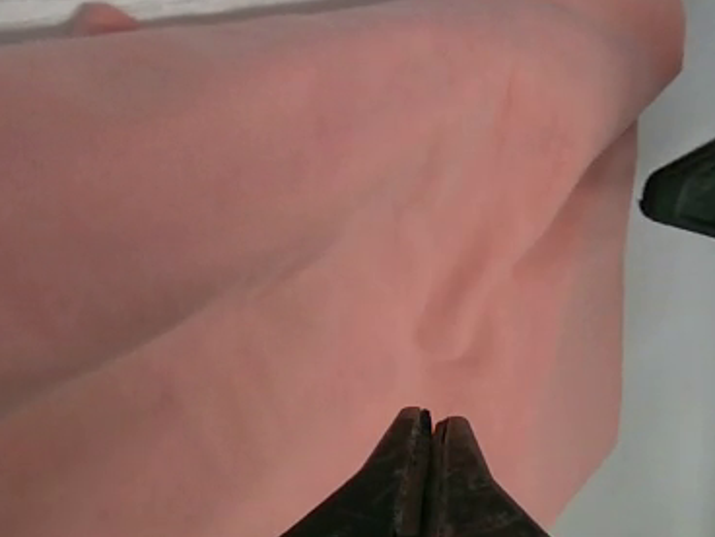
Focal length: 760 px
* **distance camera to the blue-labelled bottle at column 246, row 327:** not in this picture
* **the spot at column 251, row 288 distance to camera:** 17.5 centimeters
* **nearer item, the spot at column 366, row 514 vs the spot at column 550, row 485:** the spot at column 366, row 514
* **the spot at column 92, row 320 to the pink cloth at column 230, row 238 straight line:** 3.0 centimeters
